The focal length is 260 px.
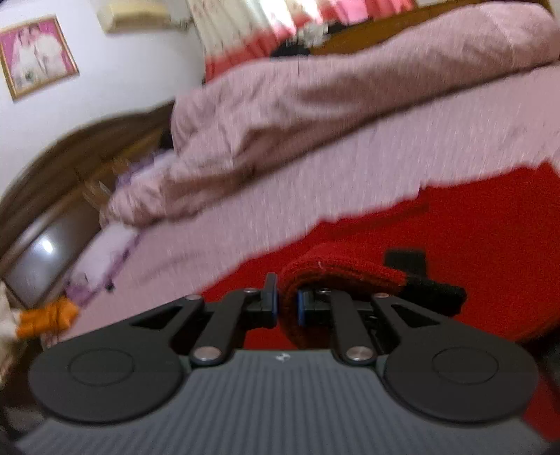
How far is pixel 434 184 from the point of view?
0.916 ft

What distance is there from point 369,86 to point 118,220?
3.610 feet

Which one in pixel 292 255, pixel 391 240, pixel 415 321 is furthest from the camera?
pixel 292 255

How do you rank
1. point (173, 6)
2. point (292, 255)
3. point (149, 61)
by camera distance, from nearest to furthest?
point (292, 255) < point (149, 61) < point (173, 6)

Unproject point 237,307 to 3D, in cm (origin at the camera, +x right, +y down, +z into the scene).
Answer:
(-1.5, 3.0, 8.1)

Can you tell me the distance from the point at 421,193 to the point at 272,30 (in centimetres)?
264.6

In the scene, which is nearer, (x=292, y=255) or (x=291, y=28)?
(x=292, y=255)

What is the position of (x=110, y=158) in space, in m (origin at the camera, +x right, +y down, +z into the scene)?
(-1.089, -0.366, 1.340)

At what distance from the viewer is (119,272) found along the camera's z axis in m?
0.677

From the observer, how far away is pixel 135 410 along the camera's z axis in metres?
0.034

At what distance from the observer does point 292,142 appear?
606mm

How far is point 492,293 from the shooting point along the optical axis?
14.6 centimetres

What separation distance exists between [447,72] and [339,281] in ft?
1.979

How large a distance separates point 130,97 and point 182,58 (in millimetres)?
955

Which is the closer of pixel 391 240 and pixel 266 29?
pixel 391 240

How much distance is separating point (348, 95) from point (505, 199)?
0.438 m

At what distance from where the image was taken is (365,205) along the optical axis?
34.8cm

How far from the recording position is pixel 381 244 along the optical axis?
265mm

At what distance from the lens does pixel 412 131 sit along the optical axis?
17.42 inches

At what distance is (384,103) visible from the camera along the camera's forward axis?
531mm

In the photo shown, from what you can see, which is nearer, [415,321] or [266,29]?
[415,321]

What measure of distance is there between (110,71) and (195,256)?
1.897 m

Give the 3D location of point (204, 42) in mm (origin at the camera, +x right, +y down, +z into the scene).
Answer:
(-834, -1824, 2186)
